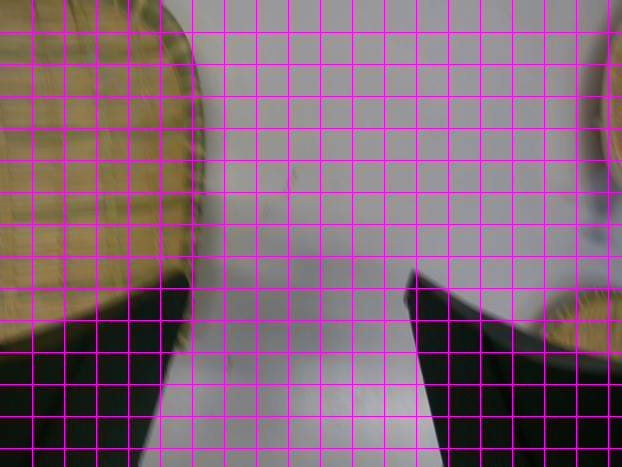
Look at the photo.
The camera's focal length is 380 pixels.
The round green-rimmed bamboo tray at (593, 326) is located 330mm from the end effector's fingertips.
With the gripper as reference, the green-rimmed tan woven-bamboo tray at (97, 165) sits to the left.
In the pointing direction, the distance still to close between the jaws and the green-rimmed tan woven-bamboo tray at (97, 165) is 88mm.
